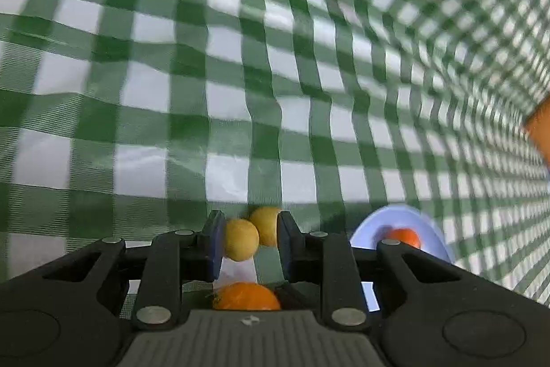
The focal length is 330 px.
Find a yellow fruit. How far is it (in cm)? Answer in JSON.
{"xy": [241, 234], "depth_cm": 19.6}
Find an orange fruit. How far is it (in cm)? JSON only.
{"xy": [241, 294], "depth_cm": 16.8}
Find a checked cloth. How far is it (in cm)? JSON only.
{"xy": [146, 36], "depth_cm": 23.1}
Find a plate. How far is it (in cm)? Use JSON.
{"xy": [390, 218], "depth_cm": 26.7}
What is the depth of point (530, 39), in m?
0.528
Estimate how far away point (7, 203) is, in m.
0.138
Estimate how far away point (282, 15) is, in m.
0.323
